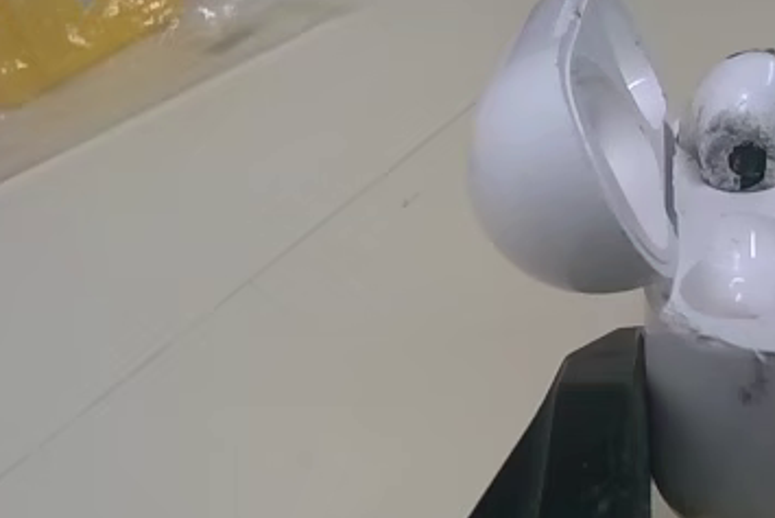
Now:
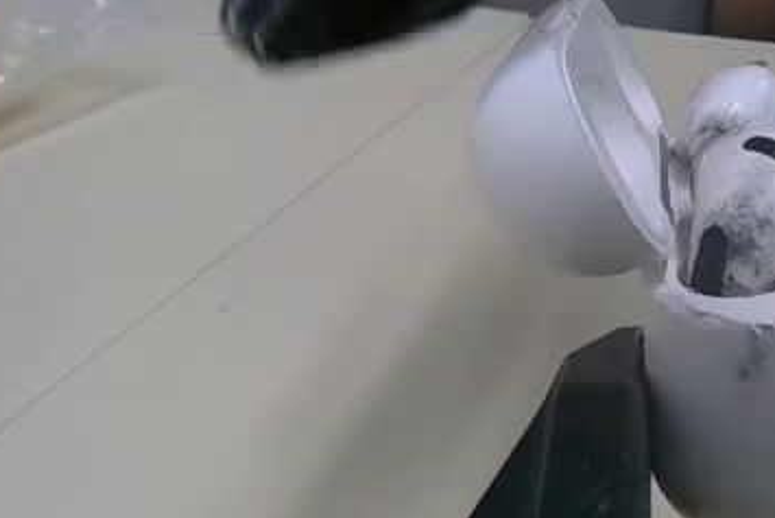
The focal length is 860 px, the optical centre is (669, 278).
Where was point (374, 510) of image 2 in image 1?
hidden
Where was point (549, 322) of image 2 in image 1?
hidden
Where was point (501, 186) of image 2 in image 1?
moved
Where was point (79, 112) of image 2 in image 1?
[292, 37]
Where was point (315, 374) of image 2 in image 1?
[520, 261]
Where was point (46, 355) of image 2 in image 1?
[287, 243]
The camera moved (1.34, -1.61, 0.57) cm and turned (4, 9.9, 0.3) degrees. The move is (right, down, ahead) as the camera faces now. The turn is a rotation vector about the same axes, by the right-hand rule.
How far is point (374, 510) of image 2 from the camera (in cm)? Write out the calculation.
Match in image 1: hidden, so can't triangulate
Depth by eye ≈ 22.6 cm
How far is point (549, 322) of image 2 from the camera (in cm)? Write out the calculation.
Match in image 1: hidden, so can't triangulate
Depth by eye ≈ 30.0 cm
